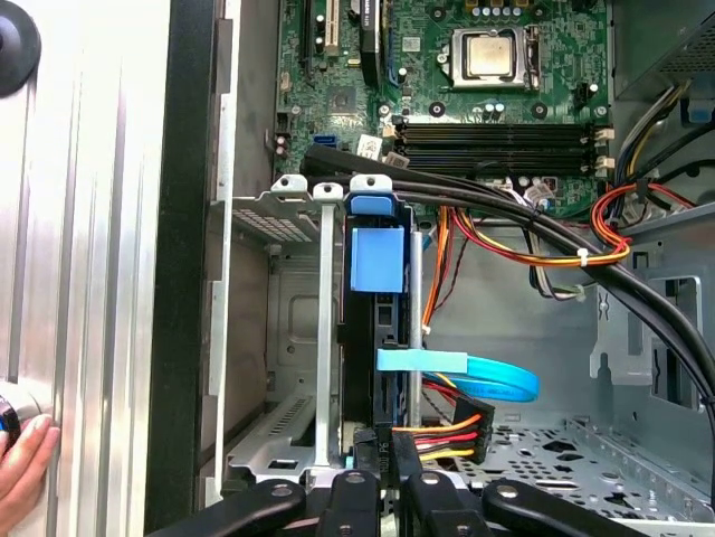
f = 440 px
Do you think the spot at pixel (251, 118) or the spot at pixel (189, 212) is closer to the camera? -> the spot at pixel (189, 212)
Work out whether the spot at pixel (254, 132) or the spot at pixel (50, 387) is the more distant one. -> the spot at pixel (50, 387)
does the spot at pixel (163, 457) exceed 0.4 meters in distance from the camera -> no
